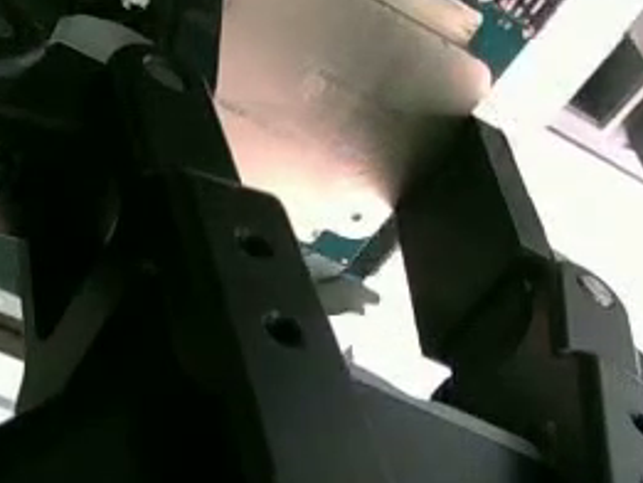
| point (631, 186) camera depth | 0.44 metres |
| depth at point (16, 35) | 0.10 metres |
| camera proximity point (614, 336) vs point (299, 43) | Point (614, 336) |
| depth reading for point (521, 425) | 0.11 metres |
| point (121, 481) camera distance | 0.07 metres |
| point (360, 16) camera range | 0.14 metres |
